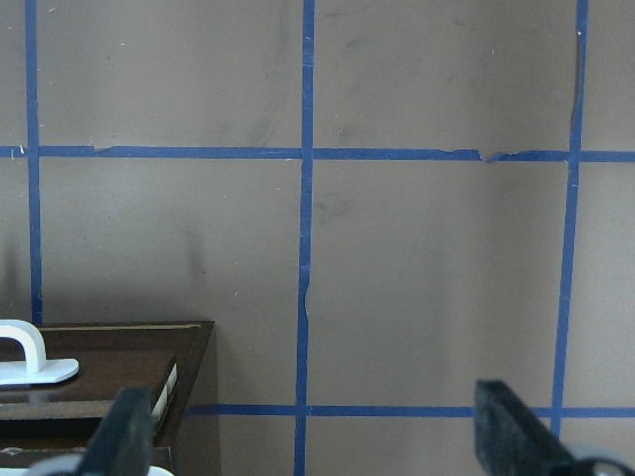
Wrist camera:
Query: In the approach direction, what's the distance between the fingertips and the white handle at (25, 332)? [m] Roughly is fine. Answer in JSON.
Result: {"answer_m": 0.20}
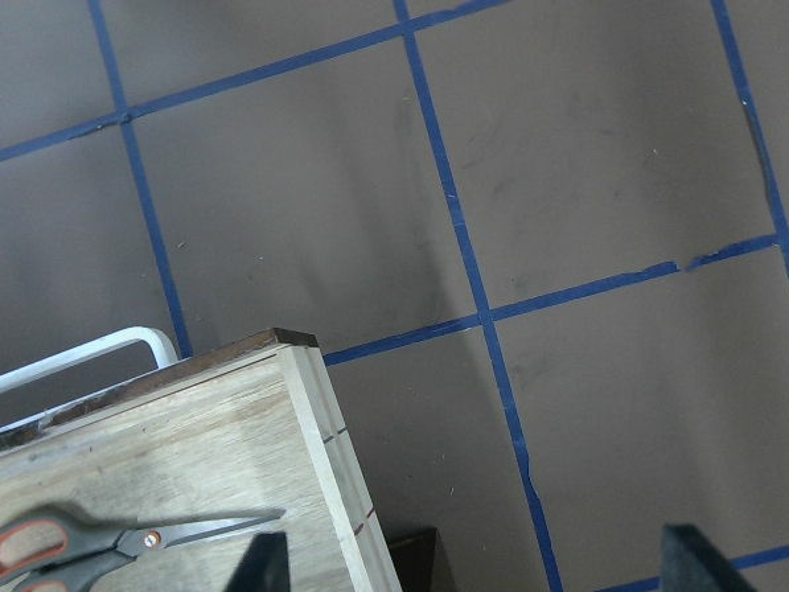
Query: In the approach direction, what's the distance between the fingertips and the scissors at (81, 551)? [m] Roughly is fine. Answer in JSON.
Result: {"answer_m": 0.21}
